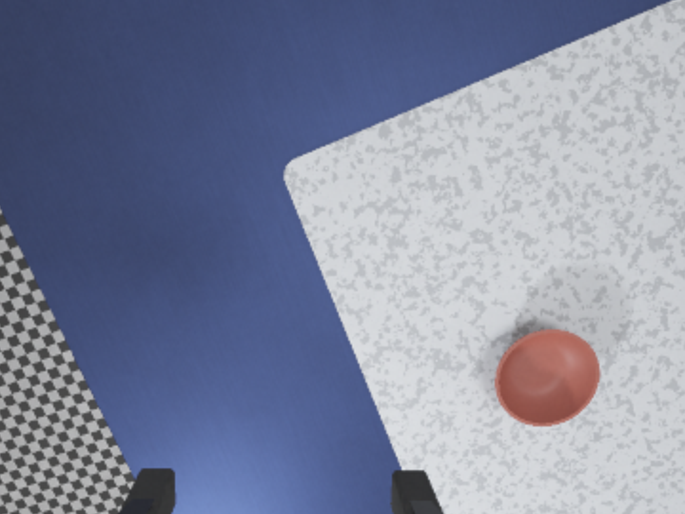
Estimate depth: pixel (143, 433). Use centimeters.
approx. 41 cm

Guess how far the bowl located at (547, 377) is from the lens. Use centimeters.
approx. 42 cm

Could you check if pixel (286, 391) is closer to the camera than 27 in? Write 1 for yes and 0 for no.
1

